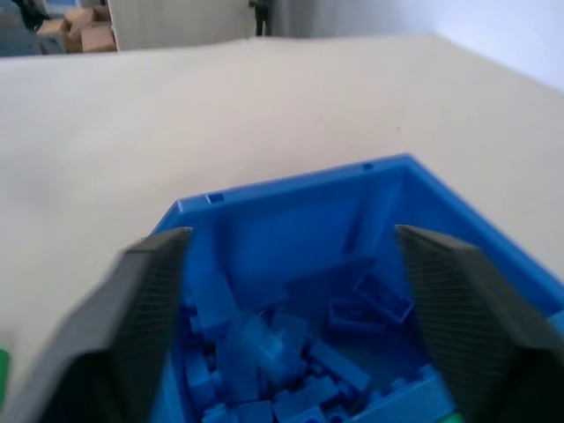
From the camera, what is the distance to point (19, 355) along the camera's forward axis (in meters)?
0.182

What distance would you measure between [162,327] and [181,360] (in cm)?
9.2

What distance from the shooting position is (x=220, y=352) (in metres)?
0.169

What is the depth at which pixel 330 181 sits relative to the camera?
7.48 inches

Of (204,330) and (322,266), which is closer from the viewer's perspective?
(204,330)

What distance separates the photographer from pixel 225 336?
17.4 cm

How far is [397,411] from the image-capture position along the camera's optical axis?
112 mm

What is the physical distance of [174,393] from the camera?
5.24 inches

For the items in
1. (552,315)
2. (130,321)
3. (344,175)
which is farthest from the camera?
(344,175)

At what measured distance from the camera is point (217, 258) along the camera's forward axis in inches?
7.39

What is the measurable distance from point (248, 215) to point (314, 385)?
3.46 inches

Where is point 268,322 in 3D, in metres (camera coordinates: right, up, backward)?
(-0.005, -0.060, -0.187)

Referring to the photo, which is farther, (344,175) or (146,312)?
(344,175)

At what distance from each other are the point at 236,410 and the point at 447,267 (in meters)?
0.121

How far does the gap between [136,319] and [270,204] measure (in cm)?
12.2

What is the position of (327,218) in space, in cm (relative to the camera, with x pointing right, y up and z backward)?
(2.9, -0.4, -20.6)

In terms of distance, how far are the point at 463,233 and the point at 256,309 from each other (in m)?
0.119

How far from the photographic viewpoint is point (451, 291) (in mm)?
73

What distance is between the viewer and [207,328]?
0.549 feet

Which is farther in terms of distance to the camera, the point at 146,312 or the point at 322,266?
the point at 322,266

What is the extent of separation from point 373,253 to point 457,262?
163 millimetres

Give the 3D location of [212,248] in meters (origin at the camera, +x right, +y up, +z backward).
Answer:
(-0.034, -0.020, -0.183)

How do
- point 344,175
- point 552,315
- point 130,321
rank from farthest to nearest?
1. point 344,175
2. point 552,315
3. point 130,321
